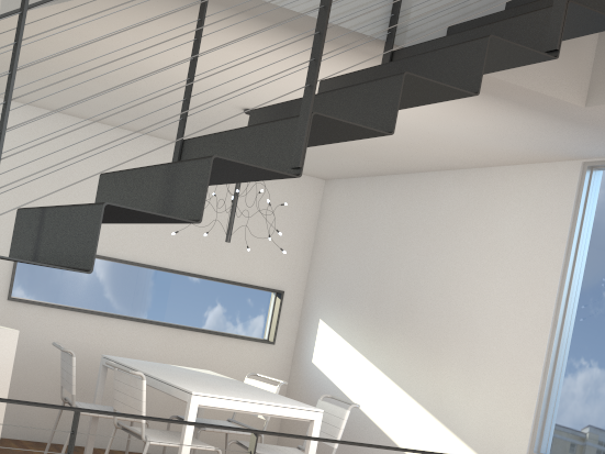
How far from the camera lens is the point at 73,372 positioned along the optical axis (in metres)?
5.03

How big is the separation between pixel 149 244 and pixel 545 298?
2827 millimetres

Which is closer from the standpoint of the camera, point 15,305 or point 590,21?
point 590,21

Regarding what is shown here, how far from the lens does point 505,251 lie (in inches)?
217

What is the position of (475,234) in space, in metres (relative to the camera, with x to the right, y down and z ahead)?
(1.00, 0.05, 5.77)

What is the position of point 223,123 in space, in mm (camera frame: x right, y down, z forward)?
(-473, -610, 5847)

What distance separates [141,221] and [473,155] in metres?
3.25

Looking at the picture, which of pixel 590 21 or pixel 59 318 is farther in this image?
pixel 59 318

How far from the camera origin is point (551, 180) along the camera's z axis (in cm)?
532

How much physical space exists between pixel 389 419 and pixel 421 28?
3.04m

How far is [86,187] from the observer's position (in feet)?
21.5

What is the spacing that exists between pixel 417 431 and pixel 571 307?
129 centimetres

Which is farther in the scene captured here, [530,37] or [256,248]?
[256,248]

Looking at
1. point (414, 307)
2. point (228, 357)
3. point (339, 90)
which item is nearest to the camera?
point (339, 90)

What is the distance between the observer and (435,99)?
2854 millimetres

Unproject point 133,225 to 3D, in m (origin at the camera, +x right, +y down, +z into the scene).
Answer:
(-1.17, -0.01, 6.70)

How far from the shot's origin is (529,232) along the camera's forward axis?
538 centimetres

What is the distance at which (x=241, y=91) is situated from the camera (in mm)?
4918

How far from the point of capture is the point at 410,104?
2.97 metres

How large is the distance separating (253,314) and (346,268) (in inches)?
32.8

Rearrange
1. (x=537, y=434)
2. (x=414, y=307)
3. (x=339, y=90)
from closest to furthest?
(x=339, y=90) → (x=537, y=434) → (x=414, y=307)

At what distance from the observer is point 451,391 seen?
564 centimetres

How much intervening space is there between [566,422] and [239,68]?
7.81 feet
